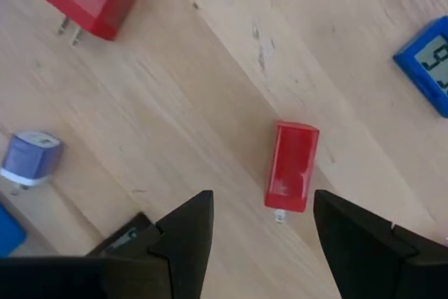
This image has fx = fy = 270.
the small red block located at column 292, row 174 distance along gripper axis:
67 mm
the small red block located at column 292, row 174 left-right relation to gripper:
Right
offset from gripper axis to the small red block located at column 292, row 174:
Right: 26 mm, down: 20 mm
